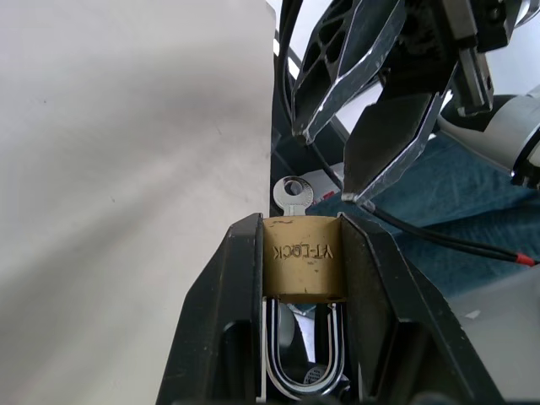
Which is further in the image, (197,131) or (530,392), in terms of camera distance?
(197,131)

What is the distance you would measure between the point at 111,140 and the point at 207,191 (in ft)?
0.27

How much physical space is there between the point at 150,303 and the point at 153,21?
27.5 centimetres

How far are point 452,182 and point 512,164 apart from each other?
18.74 inches

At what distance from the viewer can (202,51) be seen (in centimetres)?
36.3

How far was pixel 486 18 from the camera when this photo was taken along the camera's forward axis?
0.12m

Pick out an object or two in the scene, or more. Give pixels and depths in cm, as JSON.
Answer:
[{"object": "small golden-brass rectangular padlock", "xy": [301, 256], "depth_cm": 9.2}]

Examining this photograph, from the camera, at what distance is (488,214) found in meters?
0.74

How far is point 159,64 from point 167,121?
2.57 inches

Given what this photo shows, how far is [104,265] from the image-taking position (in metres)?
0.19

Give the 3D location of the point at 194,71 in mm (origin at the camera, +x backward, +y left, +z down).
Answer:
(-338, 74, -138)

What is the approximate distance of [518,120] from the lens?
0.895ft

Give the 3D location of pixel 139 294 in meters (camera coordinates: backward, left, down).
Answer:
(-0.195, 0.075, 0.052)

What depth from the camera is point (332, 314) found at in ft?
0.29

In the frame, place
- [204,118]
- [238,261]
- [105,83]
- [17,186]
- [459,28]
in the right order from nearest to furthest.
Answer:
1. [238,261]
2. [459,28]
3. [17,186]
4. [105,83]
5. [204,118]

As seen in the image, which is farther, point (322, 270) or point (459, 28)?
point (459, 28)

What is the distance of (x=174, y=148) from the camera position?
269mm

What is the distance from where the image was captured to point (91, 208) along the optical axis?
0.20 meters
